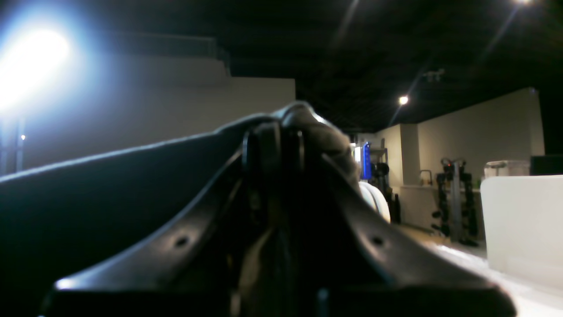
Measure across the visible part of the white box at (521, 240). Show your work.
Actual span ≈ 45.7 cm
Edges: (521, 176), (521, 278)
Span in pixels = 278 − 176 = 102 px
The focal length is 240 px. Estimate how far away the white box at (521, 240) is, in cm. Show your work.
Depth = focal length × actual span / span in pixels = 240 × 45.7 / 102 = 107.5 cm
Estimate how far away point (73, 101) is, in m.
3.114
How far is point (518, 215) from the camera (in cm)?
109.6
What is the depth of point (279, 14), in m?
3.013
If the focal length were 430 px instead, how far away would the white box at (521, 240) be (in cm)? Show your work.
Depth = focal length × actual span / span in pixels = 430 × 45.7 / 102 = 192.7 cm
